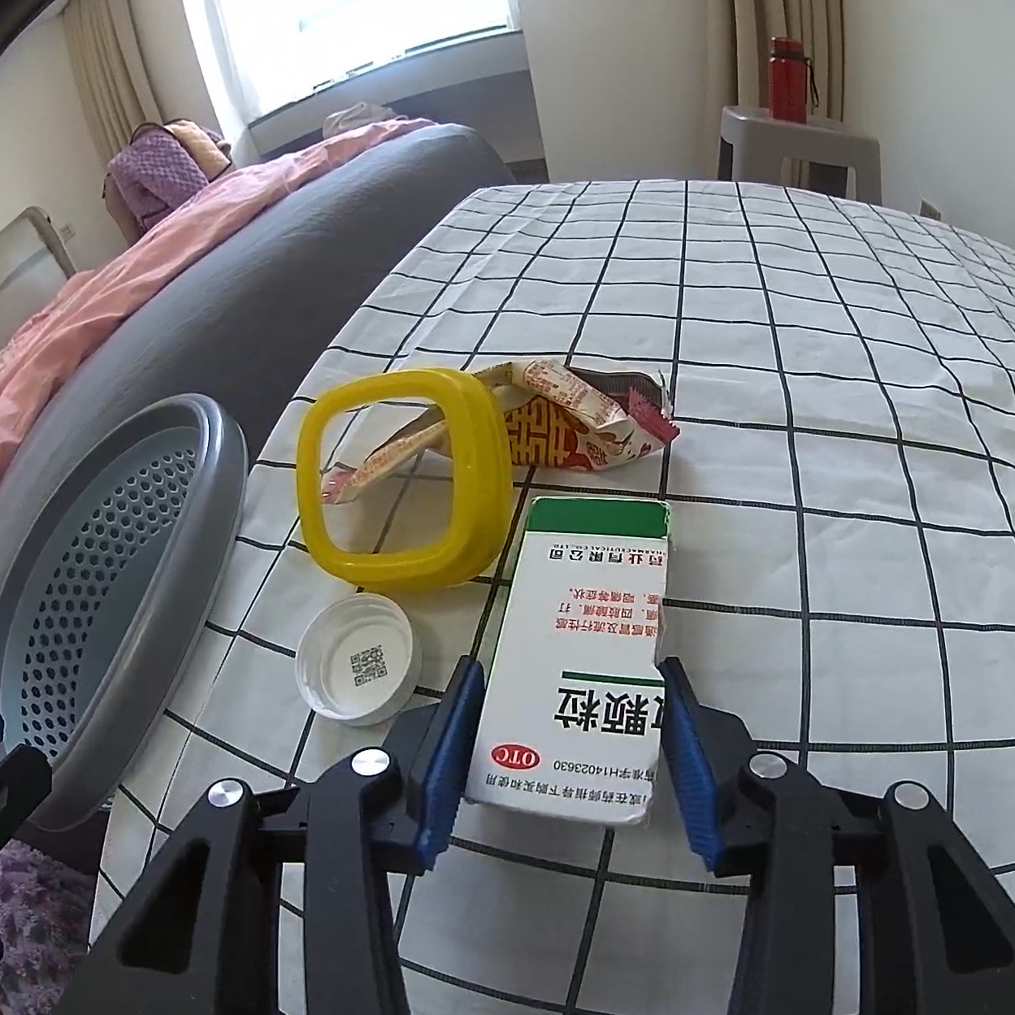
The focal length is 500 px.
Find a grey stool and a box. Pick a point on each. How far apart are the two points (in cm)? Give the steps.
Grey stool: pixel (761, 145), depth ≈ 61.2 cm
Box: pixel (570, 720), depth ≈ 9.8 cm
Gap in the image plane ≈ 80.0 cm
Depth gap = 61.2 - 9.8 = 51.4 cm
Straight-line distance = sqrt(gap in the image plane^2 + depth gap^2) = sqrt(80.0^2 + 51.4^2) = 95.1 cm
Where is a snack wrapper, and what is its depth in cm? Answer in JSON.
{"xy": [548, 423], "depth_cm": 16.1}
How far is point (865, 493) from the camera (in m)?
0.154
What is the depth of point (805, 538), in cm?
14.8
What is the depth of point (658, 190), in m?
0.354
